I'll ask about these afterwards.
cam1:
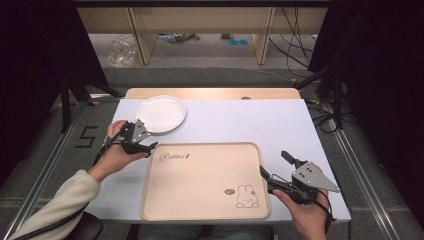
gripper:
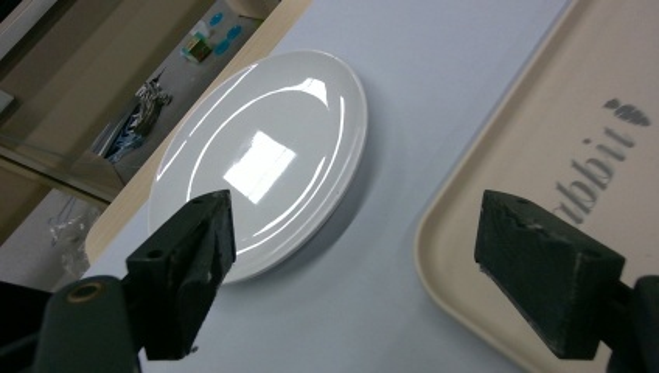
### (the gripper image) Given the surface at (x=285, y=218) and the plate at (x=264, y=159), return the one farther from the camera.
the plate at (x=264, y=159)

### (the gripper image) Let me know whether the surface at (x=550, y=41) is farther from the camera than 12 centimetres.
yep

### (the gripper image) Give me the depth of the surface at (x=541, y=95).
17.9 centimetres

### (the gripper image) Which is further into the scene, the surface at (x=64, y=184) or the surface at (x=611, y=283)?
the surface at (x=64, y=184)

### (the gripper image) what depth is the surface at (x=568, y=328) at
6.3 centimetres

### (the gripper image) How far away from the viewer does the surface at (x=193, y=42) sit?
187.7 centimetres

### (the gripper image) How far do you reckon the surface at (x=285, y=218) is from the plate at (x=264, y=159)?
6.0 centimetres

